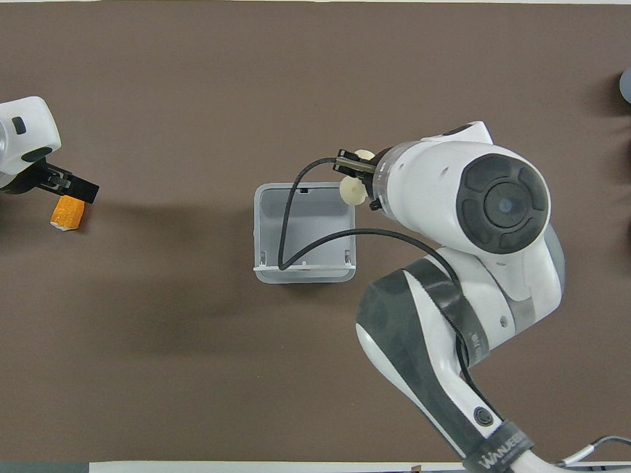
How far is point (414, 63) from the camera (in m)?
0.886
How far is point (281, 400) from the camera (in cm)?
81.9
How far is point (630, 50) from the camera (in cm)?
88.5
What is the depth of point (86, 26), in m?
0.891
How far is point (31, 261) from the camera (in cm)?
84.6
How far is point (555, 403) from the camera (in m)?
0.817
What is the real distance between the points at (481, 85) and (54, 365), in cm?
87.1
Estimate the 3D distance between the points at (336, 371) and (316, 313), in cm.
10.0
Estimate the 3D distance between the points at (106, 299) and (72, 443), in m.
0.234
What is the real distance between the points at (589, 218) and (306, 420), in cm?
58.7
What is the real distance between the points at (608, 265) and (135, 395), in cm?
82.3
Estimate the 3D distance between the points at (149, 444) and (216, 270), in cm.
30.1
